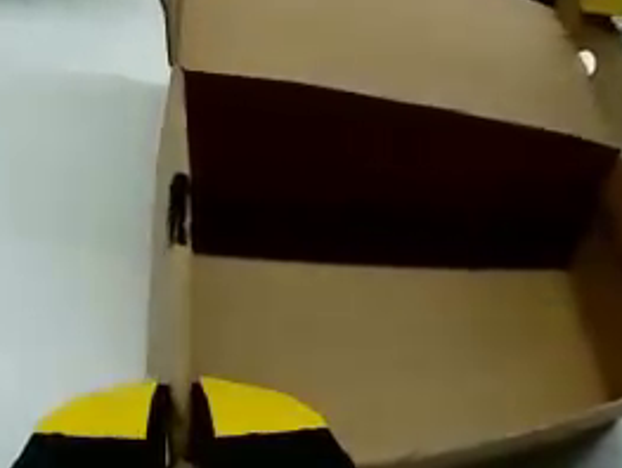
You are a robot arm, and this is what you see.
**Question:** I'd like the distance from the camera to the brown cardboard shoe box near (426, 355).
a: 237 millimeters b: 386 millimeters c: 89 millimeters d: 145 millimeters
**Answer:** a

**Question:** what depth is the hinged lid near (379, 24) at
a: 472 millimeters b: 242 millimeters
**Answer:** b

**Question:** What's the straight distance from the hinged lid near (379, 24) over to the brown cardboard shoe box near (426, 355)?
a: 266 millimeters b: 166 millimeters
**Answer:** b

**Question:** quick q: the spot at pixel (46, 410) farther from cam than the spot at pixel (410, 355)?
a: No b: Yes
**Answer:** a

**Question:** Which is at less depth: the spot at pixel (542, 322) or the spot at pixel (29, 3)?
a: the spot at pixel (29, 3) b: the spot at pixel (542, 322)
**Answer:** b

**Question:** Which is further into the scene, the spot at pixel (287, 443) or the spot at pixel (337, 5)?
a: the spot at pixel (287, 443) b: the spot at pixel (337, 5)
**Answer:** b

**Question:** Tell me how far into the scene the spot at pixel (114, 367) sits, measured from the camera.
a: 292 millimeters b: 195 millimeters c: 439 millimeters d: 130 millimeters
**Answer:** b

